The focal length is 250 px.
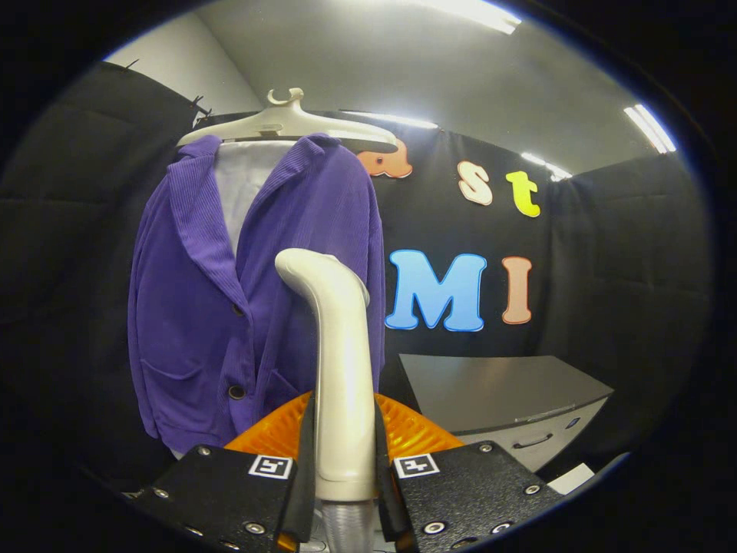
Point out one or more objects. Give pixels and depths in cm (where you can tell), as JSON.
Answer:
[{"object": "grey cabinet", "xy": [496, 399], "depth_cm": 36.3}, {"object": "white shirt", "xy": [246, 180], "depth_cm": 28.8}, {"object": "orange ribbed dome", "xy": [415, 430], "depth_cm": 9.0}, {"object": "purple corduroy jacket", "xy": [242, 299], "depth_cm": 24.8}, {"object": "ribbed grey hose", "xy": [346, 526]}, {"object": "cream hanger", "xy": [289, 123]}]

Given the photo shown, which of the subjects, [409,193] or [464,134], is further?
[464,134]

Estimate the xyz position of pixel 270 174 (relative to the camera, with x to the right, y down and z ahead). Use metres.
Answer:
(-0.116, -0.145, 0.268)

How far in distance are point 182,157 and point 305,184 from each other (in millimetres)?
206

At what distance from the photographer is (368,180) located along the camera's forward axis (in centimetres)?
31.6

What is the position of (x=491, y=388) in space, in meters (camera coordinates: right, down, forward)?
(0.250, 0.246, 0.408)

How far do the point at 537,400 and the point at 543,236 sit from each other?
0.91 m

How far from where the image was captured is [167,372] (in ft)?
0.78

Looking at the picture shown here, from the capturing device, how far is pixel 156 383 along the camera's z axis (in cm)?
23.4

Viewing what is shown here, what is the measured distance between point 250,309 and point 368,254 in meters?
0.16

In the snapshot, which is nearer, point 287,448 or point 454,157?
point 287,448

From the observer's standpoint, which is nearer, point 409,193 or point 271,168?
point 271,168

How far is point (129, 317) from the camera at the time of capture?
24.9 cm

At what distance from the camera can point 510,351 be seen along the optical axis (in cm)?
86.1

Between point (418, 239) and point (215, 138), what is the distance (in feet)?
2.36

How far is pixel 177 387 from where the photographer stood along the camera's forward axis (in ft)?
0.78

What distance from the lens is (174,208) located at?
22.9 cm

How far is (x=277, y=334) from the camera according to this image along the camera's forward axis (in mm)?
262
